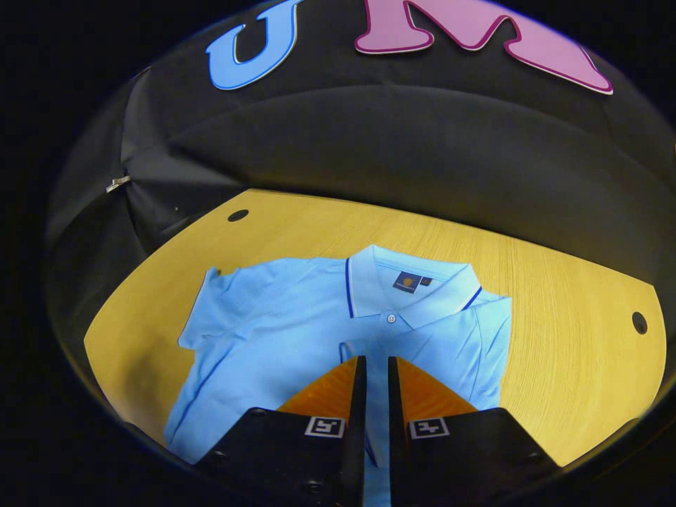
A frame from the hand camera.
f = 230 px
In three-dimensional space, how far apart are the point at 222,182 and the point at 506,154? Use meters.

0.710

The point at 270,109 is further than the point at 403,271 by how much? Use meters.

0.052

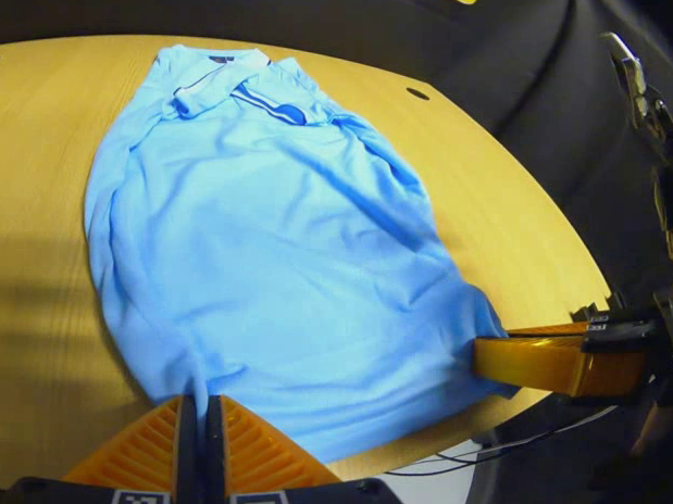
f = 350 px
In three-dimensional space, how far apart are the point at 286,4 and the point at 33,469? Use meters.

0.771

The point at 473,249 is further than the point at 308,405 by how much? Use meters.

0.169

